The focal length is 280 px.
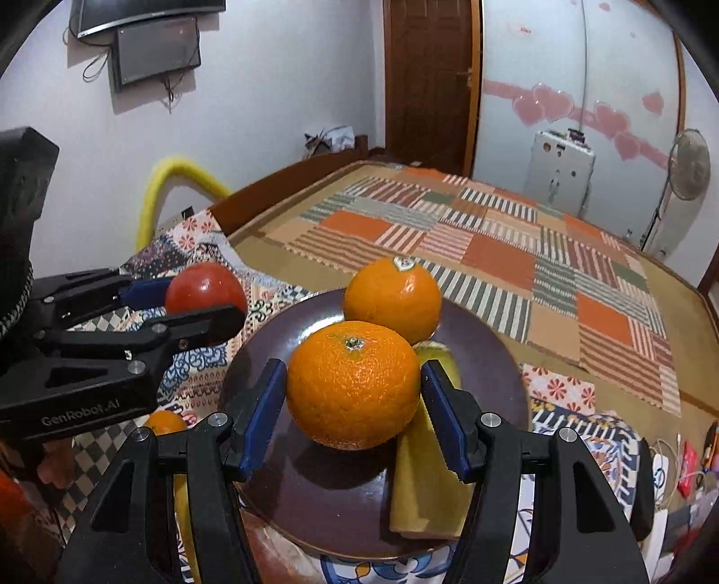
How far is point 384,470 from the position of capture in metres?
0.13

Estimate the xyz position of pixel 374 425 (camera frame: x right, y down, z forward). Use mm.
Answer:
(9, 49, 99)

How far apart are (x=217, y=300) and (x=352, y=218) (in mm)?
675

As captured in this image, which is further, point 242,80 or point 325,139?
point 325,139

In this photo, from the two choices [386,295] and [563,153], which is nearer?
[386,295]

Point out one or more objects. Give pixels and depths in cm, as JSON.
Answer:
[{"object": "sticker-topped orange", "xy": [393, 299], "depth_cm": 16.3}, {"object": "large orange", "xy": [354, 383], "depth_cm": 10.0}, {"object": "round dark brown plate", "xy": [278, 323], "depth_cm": 20.3}]

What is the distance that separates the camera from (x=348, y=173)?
106.1 centimetres

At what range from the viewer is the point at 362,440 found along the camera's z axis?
0.10 metres

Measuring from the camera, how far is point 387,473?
5.20 inches

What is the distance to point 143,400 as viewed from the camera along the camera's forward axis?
6.9 centimetres

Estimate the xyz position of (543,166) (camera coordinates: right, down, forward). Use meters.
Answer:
(1.026, -0.703, 1.102)

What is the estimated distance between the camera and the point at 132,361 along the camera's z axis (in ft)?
0.23

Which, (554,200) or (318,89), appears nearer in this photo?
(554,200)

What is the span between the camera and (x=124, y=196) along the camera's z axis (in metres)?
0.81

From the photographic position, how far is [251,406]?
0.08m

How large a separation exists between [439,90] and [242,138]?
175.6 cm

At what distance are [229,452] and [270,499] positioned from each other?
3.07 inches

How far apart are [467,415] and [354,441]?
48mm
